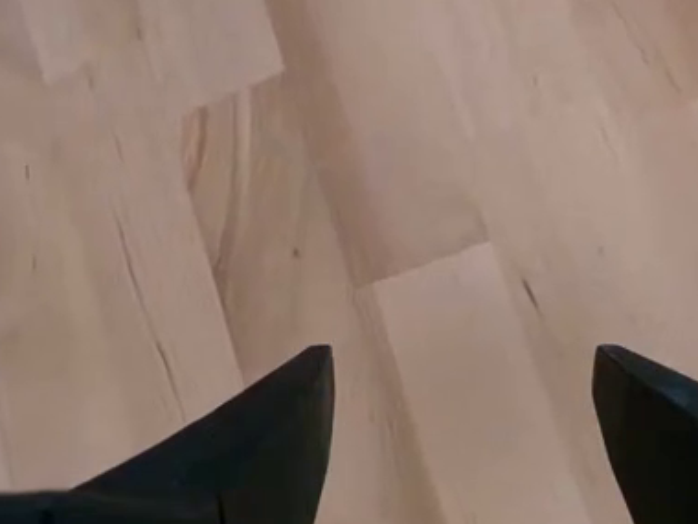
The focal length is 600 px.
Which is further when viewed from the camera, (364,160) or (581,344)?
(364,160)

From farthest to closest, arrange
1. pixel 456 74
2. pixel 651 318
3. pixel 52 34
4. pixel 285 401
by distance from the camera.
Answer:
1. pixel 52 34
2. pixel 456 74
3. pixel 651 318
4. pixel 285 401

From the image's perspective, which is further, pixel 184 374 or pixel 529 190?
pixel 184 374

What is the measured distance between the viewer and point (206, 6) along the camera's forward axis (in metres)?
0.22

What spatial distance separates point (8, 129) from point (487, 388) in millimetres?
201

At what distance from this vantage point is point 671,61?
0.17m

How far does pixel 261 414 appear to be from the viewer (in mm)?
78

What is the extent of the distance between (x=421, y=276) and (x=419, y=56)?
71mm

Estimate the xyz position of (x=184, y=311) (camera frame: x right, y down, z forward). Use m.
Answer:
(-0.055, 0.017, 0.210)

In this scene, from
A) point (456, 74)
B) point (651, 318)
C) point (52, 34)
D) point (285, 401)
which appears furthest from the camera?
point (52, 34)

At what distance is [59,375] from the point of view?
0.22 metres

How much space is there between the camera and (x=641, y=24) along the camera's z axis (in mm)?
172

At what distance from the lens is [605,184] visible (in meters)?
0.17

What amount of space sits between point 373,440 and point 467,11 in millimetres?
139

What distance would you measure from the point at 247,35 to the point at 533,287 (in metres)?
0.13

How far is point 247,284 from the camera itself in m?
0.20

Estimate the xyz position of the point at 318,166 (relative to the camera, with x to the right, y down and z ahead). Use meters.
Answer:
(-0.009, -0.031, 0.200)

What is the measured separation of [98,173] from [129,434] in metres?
0.09

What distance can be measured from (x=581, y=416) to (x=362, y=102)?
120mm

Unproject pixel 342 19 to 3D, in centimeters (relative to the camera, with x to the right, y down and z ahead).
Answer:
(-0.2, -8.1, 20.2)

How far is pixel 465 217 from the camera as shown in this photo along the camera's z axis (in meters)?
0.18

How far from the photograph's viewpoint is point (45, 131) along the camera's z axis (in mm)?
235

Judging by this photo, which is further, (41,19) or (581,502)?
(41,19)
